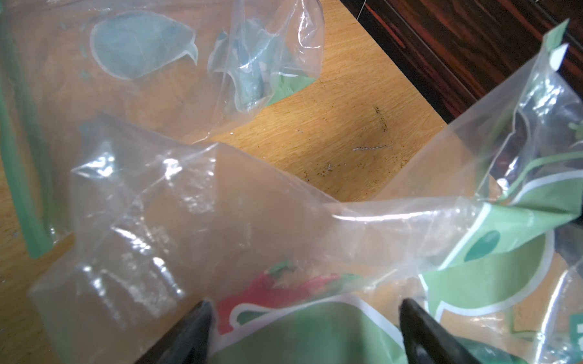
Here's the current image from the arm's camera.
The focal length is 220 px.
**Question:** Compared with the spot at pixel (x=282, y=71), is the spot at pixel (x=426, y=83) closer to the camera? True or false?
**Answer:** false

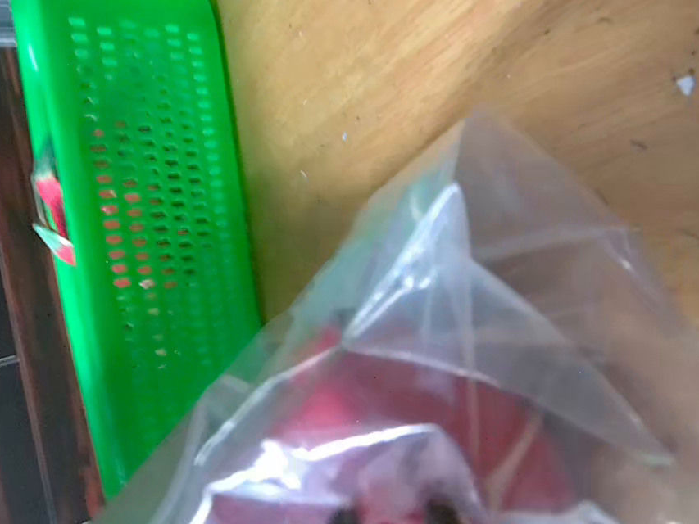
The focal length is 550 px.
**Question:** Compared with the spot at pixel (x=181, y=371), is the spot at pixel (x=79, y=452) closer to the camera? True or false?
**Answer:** false

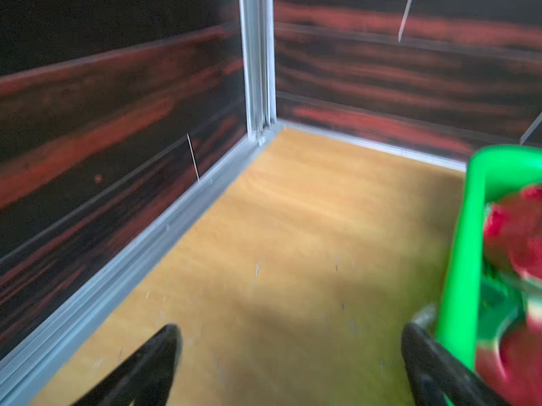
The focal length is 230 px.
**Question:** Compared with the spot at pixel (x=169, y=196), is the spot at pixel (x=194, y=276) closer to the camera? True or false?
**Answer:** true

